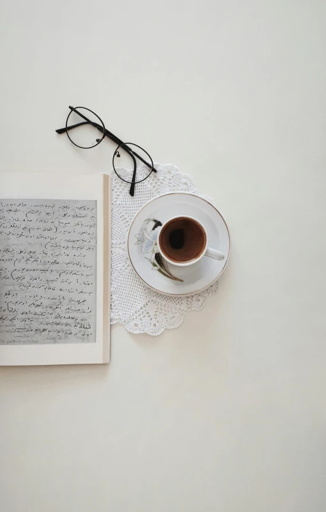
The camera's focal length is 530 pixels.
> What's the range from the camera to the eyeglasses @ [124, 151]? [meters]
0.671
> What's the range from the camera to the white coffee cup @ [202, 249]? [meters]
0.627
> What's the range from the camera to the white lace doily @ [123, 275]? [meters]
0.665
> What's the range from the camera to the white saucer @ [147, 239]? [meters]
0.656
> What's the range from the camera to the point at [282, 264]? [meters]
0.693
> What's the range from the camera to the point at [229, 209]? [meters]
0.686
